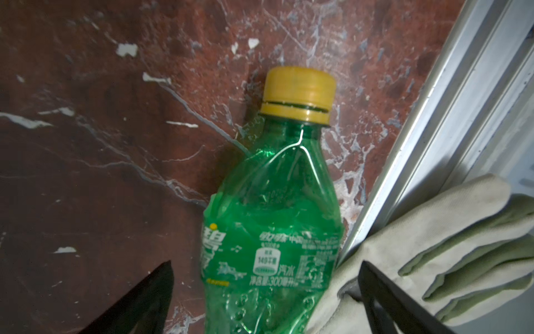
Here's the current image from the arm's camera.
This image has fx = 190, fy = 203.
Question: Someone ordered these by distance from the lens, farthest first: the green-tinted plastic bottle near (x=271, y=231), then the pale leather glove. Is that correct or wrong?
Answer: wrong

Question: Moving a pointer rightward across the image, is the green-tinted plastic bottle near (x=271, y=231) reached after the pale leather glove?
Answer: no

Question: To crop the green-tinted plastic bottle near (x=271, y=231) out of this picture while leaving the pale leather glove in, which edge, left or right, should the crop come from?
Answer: left

